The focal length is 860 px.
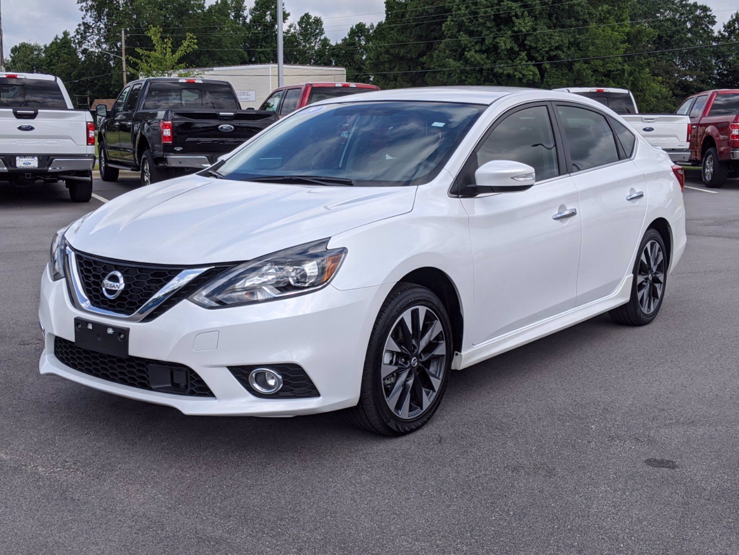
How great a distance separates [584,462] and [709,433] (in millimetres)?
802

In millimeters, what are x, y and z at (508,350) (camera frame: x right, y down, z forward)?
(765, 402, 4742)

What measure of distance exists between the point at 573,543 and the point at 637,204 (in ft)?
10.8

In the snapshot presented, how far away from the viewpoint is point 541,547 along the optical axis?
10.1ft

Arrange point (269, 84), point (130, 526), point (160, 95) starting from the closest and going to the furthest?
point (130, 526) → point (160, 95) → point (269, 84)

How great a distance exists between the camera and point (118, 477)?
3.60 metres

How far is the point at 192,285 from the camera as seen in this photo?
358 centimetres

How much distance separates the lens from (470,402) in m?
4.64

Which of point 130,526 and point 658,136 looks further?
point 658,136

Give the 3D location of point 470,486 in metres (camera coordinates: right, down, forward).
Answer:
(0.42, 0.87, 3.57)

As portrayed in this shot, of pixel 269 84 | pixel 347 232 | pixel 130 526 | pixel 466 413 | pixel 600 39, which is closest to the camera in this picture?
pixel 130 526

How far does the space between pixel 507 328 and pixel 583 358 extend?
1.04m

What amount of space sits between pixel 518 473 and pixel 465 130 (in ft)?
6.24

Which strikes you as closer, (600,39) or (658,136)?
(658,136)

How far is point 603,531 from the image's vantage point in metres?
3.19

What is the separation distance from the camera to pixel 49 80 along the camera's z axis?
13.9m

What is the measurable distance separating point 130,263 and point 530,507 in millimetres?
1959

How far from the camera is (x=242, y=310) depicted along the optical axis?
3525 millimetres

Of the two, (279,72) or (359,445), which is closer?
(359,445)

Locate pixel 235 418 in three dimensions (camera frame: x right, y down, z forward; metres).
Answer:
(-0.68, 0.71, 4.34)

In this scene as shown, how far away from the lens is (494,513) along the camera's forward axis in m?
3.32

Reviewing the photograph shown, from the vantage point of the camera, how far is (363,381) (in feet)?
12.6

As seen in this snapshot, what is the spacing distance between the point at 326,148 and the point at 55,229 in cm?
683
